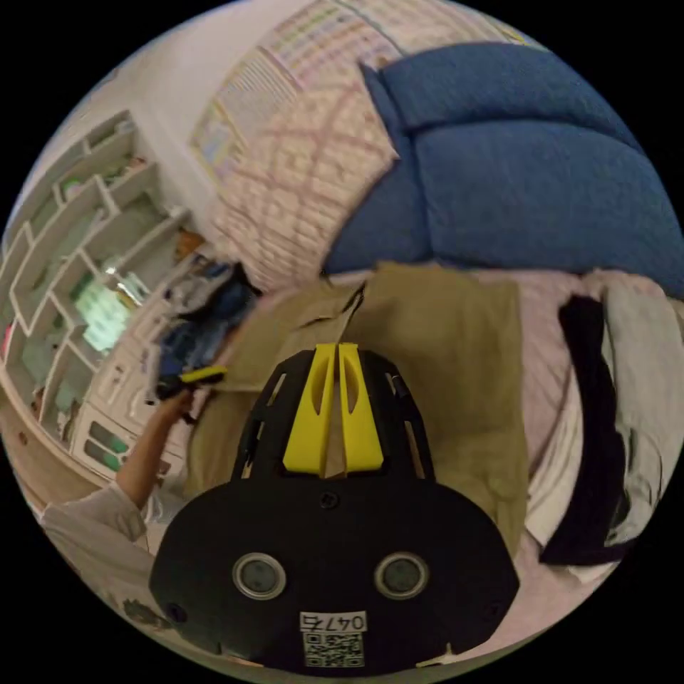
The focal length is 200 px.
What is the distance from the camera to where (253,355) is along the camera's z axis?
2.688 feet

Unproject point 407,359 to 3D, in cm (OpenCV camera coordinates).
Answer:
(14.9, 2.2, 45.7)

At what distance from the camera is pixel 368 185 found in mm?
533

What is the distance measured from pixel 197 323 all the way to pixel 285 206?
84.3cm

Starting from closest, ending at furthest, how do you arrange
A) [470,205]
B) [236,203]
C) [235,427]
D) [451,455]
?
[451,455] < [470,205] < [235,427] < [236,203]

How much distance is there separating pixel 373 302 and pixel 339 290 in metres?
0.20

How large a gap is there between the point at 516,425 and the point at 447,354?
0.21 metres

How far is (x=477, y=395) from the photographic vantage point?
1.062 ft

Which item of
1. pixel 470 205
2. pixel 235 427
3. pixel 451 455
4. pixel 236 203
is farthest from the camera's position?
pixel 236 203

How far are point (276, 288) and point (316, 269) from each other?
1.302 ft

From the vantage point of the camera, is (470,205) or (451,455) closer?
(451,455)

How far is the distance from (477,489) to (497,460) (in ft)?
0.18

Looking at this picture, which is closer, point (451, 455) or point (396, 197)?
point (451, 455)

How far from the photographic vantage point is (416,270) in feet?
2.03

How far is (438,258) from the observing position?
24.57 inches

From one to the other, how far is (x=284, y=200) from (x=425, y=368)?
851 millimetres

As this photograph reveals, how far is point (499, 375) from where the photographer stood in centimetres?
31.6

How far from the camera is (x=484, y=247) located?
448 mm

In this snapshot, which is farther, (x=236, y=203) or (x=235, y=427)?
(x=236, y=203)

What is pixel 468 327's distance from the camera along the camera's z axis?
0.41 m

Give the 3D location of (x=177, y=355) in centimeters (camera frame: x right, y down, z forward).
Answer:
(-105.1, 3.2, 101.2)

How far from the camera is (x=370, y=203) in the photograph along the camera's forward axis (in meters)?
0.58

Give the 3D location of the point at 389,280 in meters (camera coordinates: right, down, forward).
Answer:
(0.158, -0.243, 0.670)
